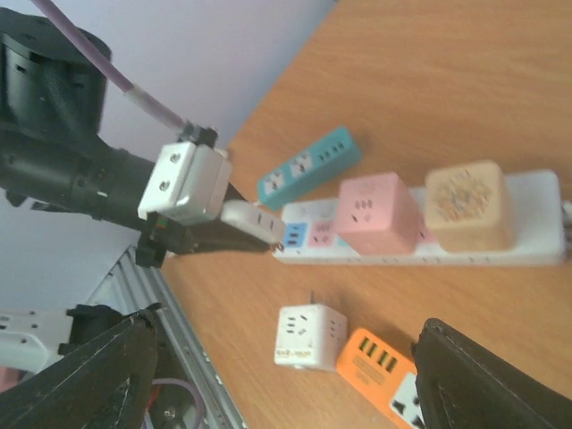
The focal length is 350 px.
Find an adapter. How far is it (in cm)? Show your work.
Pixel: (332, 154)
Endpoints: (260, 202), (353, 141)
Span in pixels = sqrt((353 - 260)**2 + (202 - 141)**2) = 111 px
True span ~ 15.7 cm
Distance = focal length * true span / span in pixels = 350 * 15.7 / 111 = 49.5 cm
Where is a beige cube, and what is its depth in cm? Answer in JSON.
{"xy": [469, 218], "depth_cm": 26.1}
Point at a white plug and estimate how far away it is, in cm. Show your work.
Pixel: (313, 330)
Endpoints: (308, 369), (315, 304)
Span in pixels = sqrt((315 - 308)**2 + (369 - 304)**2) = 65 px
True span ~ 5.9 cm
Distance = focal length * true span / span in pixels = 350 * 5.9 / 65 = 31.8 cm
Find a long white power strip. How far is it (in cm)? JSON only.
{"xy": [310, 241], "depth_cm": 42.2}
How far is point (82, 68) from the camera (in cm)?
20.5
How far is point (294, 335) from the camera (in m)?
0.342
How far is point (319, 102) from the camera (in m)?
0.597
